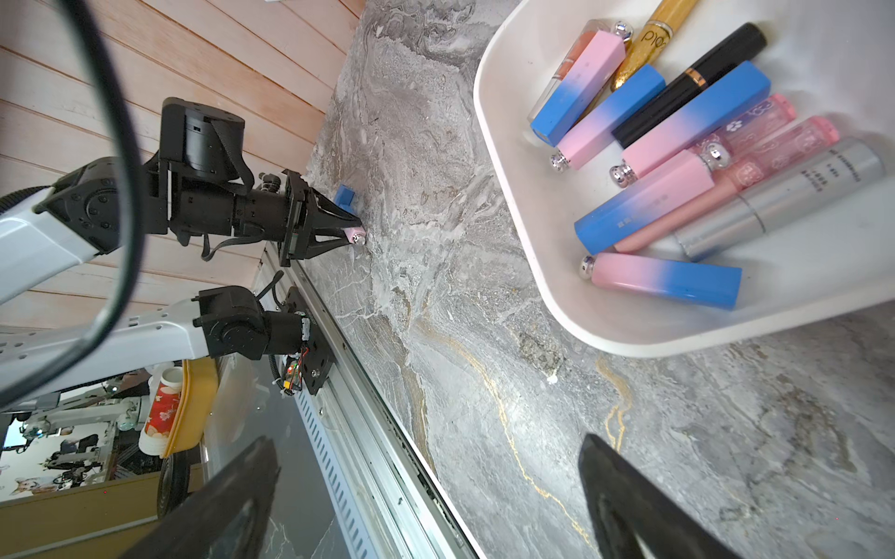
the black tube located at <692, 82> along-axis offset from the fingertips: 16.0 cm.
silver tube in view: Yep.
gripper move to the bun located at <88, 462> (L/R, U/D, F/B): Not in frame.
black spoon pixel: No black spoon in view.
